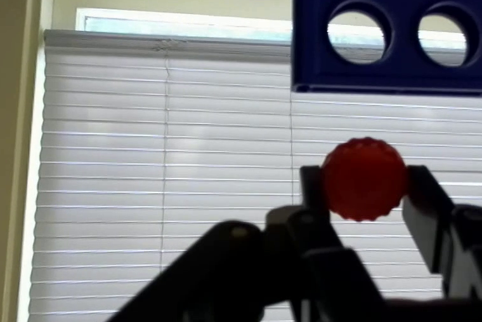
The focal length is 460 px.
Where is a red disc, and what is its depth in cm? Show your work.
Location: (363, 167)
Endpoints: (361, 138), (368, 219)
Apparent size = sqrt((368 - 361)^2 + (219 - 138)^2) = 81 px
Real size: about 2.9 cm
Distance from the camera = focal length * real size / apparent size = 460 * 2.9 / 81 = 16.5 cm
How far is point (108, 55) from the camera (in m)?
0.700
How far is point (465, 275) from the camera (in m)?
0.106
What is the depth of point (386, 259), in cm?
73.3
